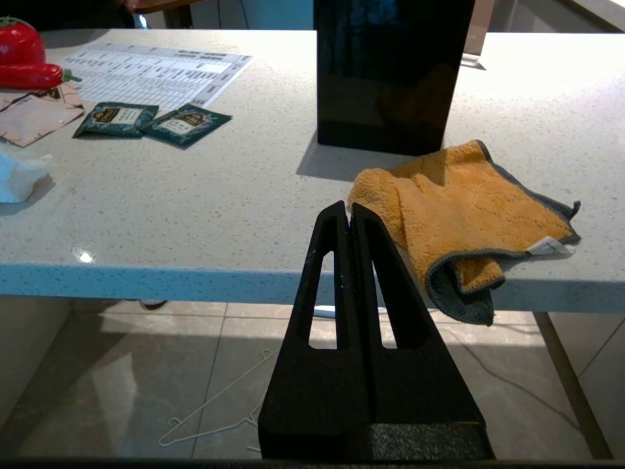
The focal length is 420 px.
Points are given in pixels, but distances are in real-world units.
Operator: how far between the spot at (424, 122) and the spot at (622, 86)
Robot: ~36.8 centimeters
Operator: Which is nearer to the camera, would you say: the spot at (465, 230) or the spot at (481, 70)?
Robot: the spot at (465, 230)
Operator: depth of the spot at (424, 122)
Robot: ~42.8 centimeters
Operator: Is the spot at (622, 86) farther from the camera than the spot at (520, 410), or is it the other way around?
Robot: the spot at (520, 410)
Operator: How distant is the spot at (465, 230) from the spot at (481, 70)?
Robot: ~41.8 centimeters
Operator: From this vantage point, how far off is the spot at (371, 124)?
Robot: ~44.6 centimeters
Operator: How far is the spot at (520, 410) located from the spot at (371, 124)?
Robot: ~100.1 centimeters
